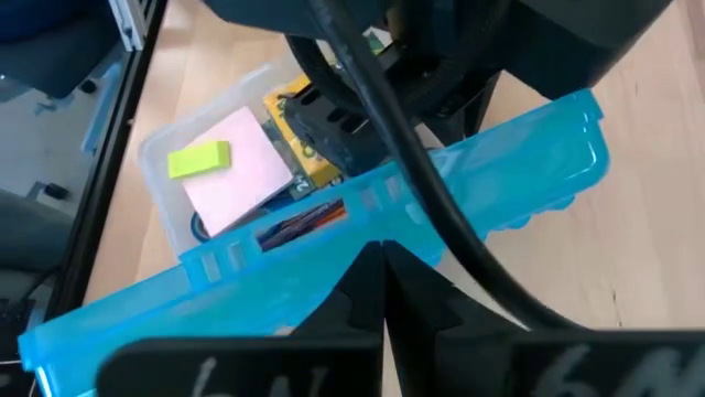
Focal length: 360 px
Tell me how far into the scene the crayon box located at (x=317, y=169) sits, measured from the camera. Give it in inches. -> 9.6
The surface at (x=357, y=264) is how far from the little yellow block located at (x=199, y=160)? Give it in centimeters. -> 22.3
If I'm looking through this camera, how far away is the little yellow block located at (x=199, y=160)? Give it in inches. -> 10.8
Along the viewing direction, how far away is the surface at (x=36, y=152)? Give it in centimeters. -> 140.4
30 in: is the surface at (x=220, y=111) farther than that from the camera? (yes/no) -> no
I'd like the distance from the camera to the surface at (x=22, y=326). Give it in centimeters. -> 27.2
